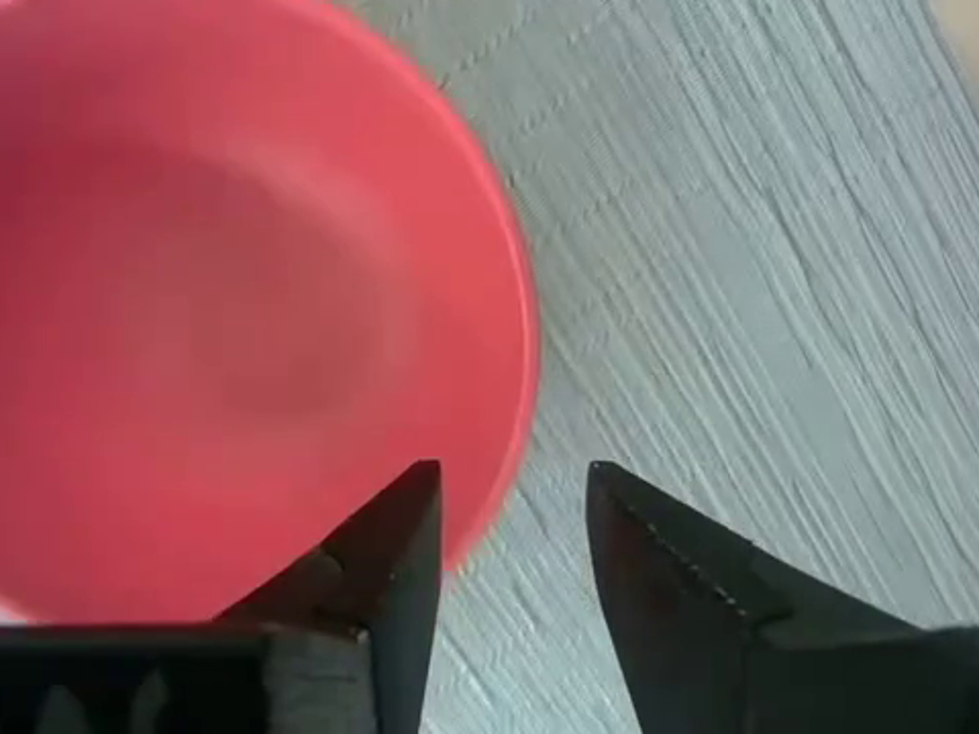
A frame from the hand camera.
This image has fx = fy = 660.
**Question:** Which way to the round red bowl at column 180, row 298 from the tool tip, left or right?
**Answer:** left

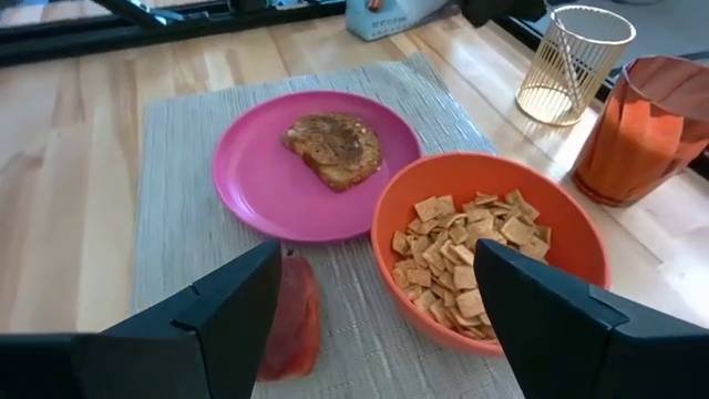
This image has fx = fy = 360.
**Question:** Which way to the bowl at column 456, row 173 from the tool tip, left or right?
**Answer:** right

